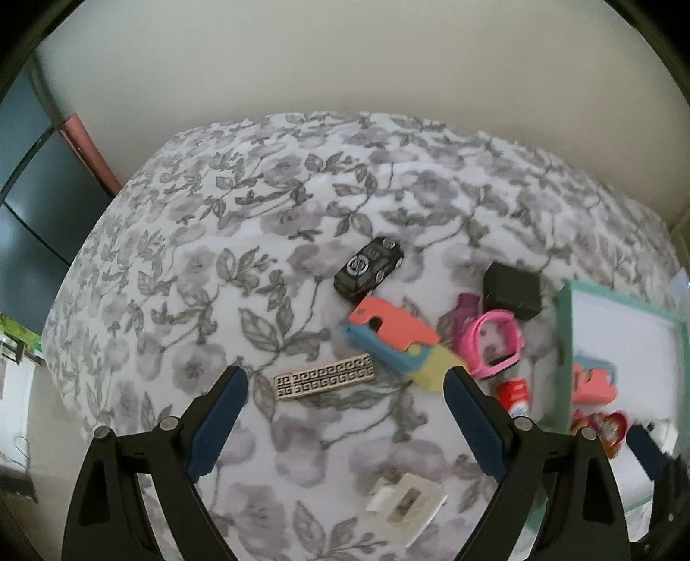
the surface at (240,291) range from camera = 26.0 centimeters
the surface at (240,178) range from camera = 35.7 centimeters
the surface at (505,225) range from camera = 25.0 centimeters
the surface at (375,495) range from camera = 14.6 centimeters
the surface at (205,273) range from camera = 27.8 centimeters
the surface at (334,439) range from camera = 18.7 centimeters
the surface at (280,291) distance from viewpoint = 25.3 centimeters
